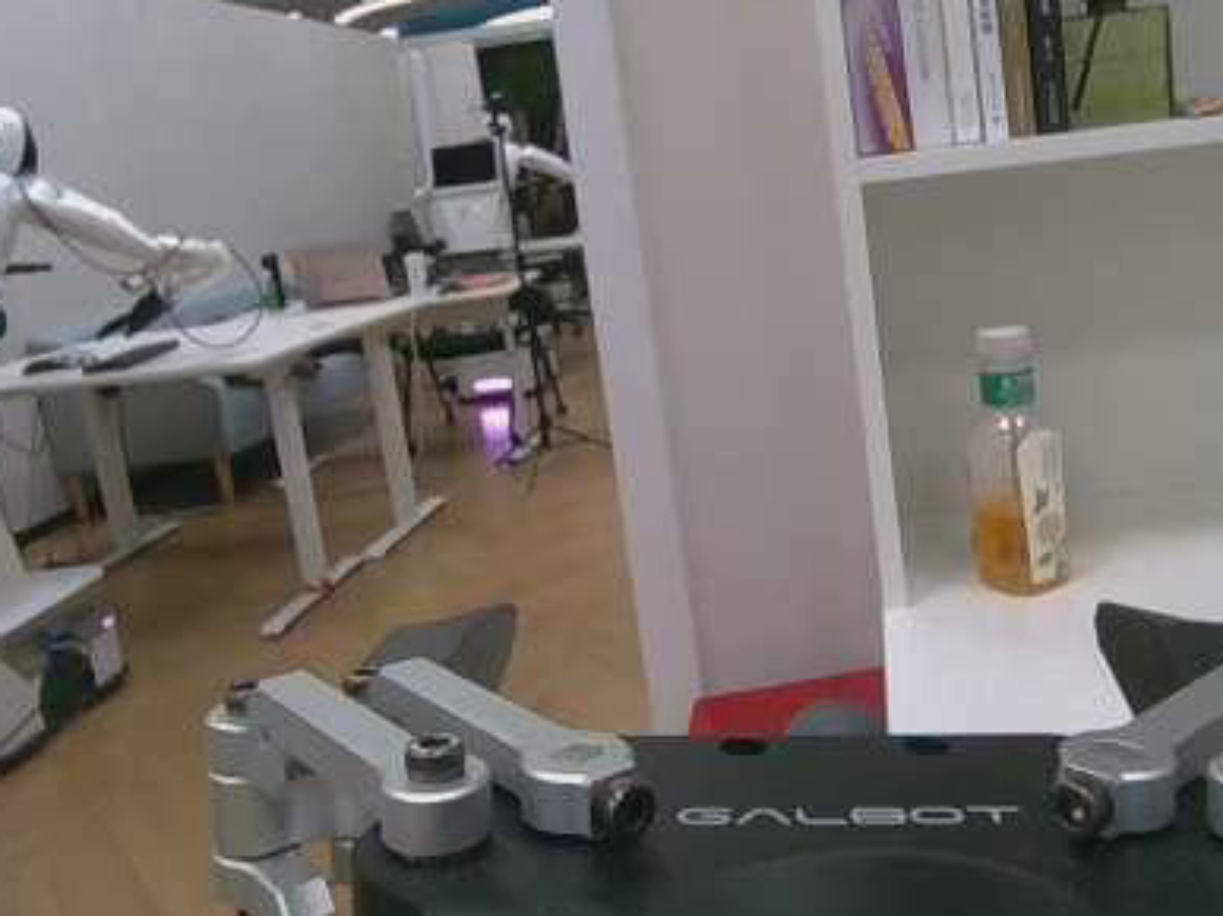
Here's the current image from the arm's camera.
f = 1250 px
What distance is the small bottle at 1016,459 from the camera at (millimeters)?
The depth is 933 mm.
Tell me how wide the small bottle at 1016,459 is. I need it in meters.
Close to 0.066 m.
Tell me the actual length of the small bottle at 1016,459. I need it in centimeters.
Around 20.3 cm long.
